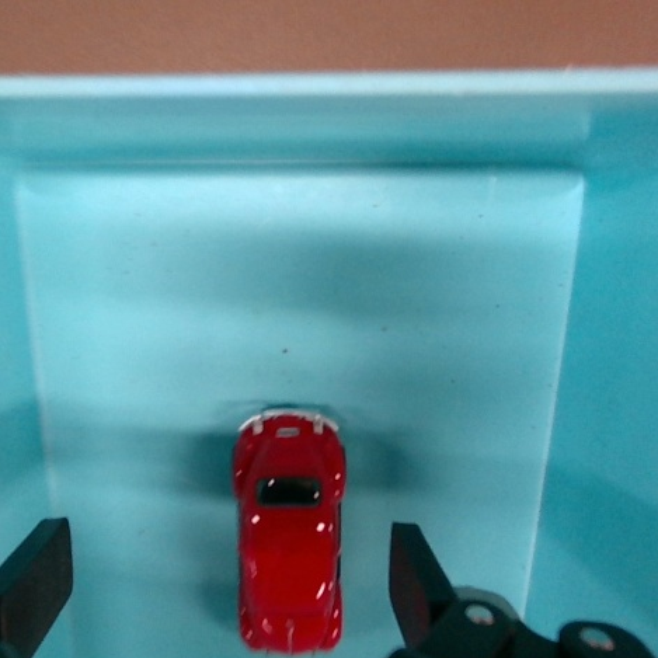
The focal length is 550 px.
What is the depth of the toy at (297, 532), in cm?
20.7
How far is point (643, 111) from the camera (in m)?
0.118
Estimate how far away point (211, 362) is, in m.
0.226
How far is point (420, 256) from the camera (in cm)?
21.2
